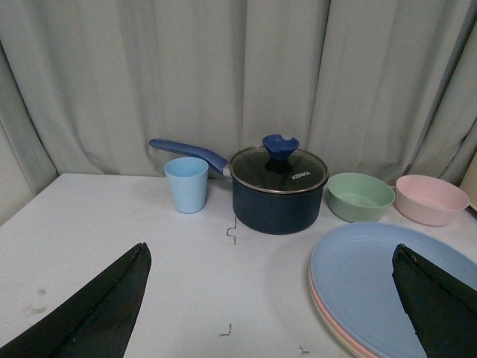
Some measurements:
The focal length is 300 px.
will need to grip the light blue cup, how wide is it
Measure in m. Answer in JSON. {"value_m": 0.064}
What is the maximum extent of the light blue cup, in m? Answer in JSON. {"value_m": 0.102}
